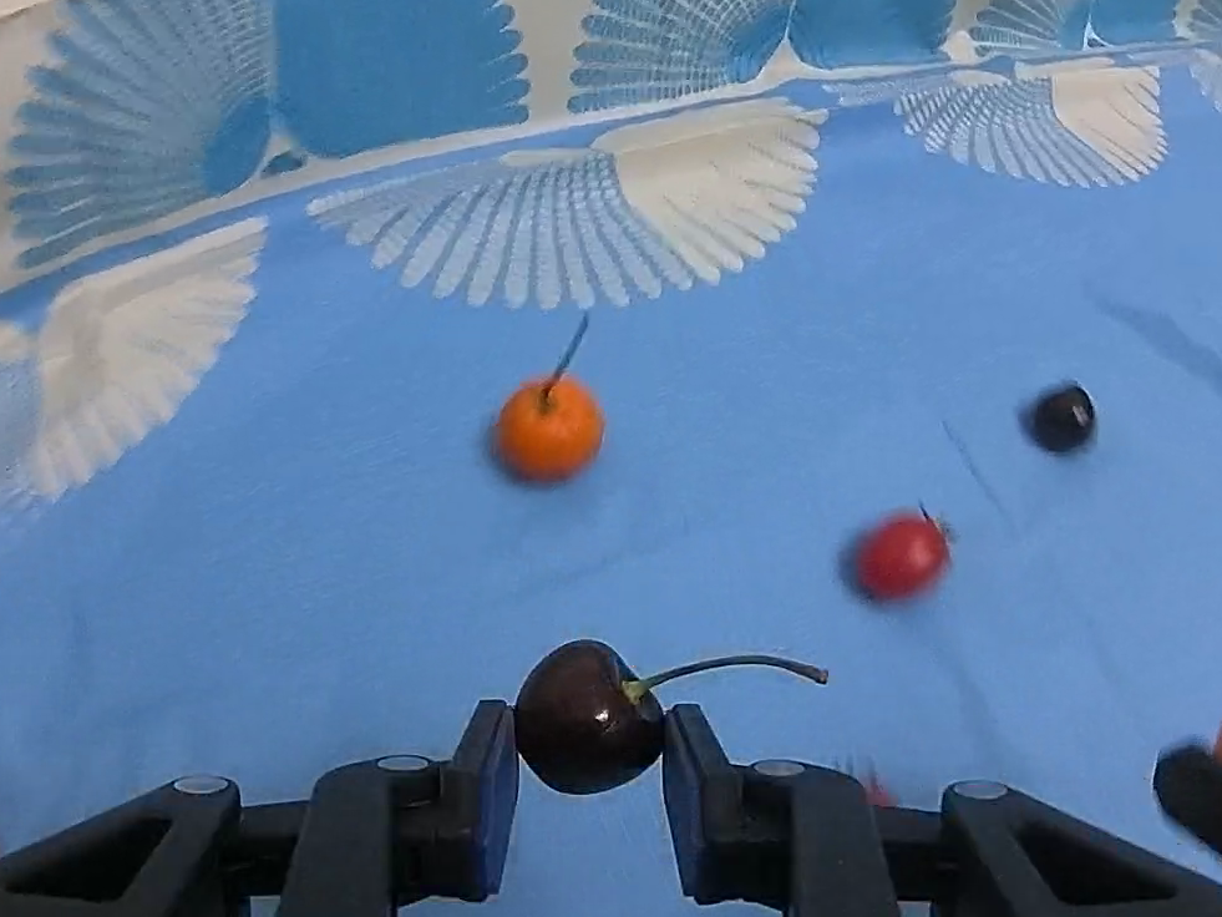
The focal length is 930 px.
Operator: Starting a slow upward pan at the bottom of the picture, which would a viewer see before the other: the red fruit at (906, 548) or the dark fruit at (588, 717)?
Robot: The dark fruit.
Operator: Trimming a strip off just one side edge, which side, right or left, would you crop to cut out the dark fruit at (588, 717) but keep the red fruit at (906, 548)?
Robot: Left.
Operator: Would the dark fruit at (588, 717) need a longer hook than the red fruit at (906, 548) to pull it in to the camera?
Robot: No.
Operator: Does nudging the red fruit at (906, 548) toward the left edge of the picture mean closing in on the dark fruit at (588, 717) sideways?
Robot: Yes.
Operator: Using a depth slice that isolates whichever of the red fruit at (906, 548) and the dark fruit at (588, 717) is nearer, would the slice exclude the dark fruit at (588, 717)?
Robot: No.
